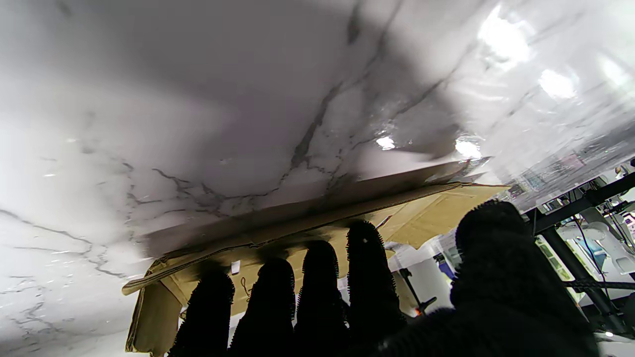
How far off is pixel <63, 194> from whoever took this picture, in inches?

2.4 inches from the camera.

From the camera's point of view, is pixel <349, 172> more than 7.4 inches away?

nope

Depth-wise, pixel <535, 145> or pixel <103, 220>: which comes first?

Closer: pixel <103, 220>

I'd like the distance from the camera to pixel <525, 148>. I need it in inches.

That's 6.9 inches.

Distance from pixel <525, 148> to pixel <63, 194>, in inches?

Roughly 9.0 inches in a straight line.

